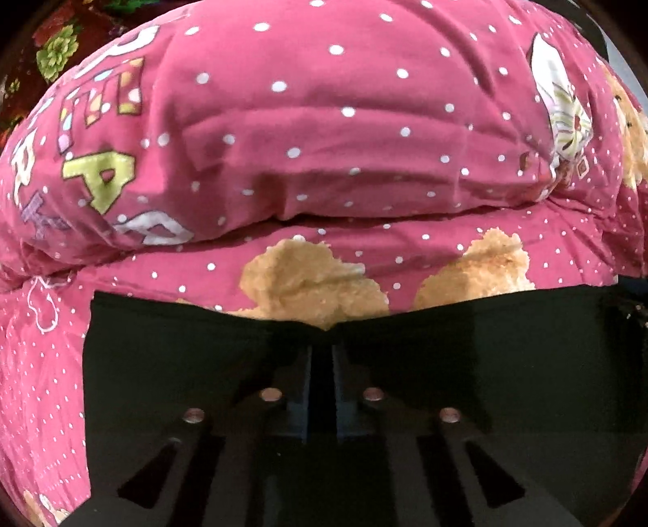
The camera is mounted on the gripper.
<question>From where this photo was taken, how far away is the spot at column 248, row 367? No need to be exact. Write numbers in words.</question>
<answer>ten centimetres</answer>
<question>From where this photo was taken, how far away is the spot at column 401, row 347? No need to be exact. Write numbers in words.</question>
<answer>eleven centimetres</answer>
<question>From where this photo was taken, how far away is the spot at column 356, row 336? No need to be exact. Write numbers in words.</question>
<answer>eleven centimetres</answer>
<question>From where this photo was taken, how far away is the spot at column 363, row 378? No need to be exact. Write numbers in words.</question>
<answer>nine centimetres</answer>
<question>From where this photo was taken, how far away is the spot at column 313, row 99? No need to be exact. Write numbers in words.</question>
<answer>seven centimetres</answer>
